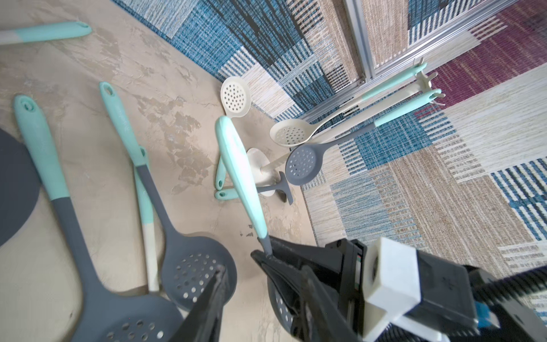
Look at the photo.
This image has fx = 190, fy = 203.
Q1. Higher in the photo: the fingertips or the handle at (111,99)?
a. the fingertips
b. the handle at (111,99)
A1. b

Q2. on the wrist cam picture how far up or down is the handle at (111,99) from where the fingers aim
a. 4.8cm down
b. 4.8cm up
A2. b

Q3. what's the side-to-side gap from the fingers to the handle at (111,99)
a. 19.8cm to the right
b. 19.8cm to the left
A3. b

